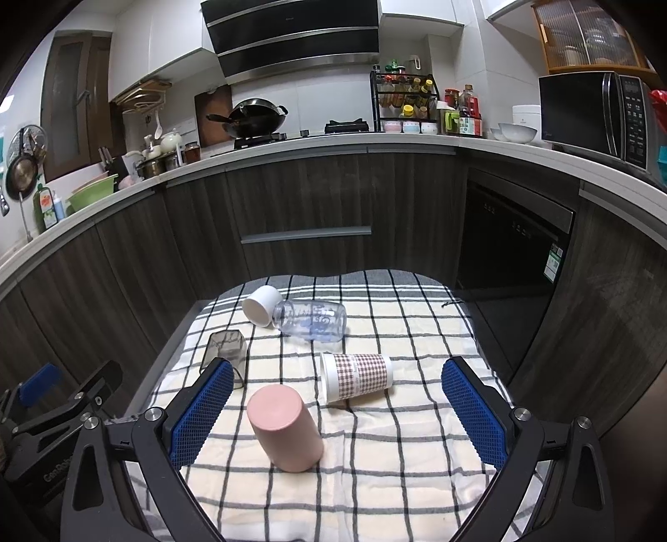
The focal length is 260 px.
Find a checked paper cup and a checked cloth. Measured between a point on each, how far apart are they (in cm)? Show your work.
Checked paper cup: pixel (359, 377), depth ~ 31.4 cm
Checked cloth: pixel (375, 480), depth ~ 23.3 cm
Offset in the image plane ~ 10.9 cm
Depth offset = 31.4 - 23.3 = 8.1 cm
Distance = sqrt(offset in the image plane**2 + depth offset**2) = sqrt(10.9**2 + 8.1**2) = 13.6 cm
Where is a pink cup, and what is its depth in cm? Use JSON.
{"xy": [288, 434], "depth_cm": 21.1}
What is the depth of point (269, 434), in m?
0.206
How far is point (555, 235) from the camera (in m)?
0.412
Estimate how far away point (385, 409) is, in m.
0.320
